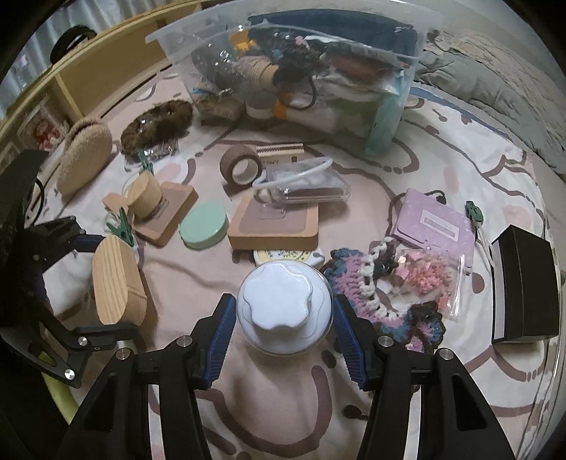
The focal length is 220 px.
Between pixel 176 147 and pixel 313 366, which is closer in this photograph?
pixel 313 366

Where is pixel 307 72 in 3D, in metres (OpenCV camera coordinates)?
(0.024, -0.185, 0.183)

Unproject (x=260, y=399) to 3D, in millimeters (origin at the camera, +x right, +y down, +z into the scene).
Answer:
(-17, 114, 129)

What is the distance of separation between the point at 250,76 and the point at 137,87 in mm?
684

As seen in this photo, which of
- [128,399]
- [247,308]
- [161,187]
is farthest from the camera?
[161,187]

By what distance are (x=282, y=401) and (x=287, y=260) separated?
104mm

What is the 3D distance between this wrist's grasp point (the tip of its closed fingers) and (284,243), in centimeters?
5.3

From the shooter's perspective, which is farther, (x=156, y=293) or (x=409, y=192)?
(x=409, y=192)

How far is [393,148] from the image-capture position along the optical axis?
0.822 ft

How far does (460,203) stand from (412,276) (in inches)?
5.28

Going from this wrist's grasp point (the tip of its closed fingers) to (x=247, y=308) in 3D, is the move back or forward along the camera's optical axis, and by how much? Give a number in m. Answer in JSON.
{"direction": "back", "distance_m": 0.025}

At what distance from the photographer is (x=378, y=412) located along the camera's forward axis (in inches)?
1.67

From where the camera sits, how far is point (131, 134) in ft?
0.877

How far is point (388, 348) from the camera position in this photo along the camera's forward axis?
68mm

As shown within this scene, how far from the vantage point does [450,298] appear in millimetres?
146

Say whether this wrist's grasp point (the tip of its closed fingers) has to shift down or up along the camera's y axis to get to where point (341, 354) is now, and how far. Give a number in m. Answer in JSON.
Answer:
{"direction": "down", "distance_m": 0.046}

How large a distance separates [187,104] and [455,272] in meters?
0.466

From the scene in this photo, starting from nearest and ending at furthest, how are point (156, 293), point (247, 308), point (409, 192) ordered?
1. point (247, 308)
2. point (156, 293)
3. point (409, 192)

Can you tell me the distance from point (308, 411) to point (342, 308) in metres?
0.093

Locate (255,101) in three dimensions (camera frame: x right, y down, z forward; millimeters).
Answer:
(-39, -191, 248)

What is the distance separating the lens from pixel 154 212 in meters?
0.209

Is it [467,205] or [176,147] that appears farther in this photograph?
[176,147]

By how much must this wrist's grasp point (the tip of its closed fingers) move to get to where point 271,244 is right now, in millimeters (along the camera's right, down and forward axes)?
(-12, -35, 41)

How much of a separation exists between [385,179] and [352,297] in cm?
15.7

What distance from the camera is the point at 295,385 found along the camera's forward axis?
0.133m

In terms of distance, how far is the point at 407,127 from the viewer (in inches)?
10.60

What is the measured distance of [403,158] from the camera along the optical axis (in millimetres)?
239
